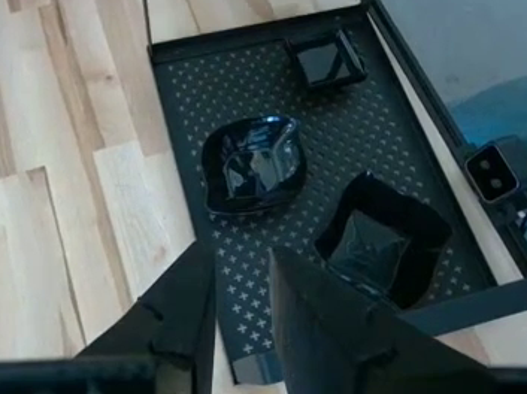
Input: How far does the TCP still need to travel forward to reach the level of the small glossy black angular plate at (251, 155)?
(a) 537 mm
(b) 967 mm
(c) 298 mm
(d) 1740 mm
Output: c
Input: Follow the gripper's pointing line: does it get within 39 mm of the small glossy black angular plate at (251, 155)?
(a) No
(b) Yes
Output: a
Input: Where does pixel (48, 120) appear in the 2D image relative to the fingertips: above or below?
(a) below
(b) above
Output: b
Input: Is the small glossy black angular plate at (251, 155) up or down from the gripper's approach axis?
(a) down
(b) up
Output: a
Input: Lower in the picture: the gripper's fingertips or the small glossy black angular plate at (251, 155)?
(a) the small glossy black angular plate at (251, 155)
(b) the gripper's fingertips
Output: b
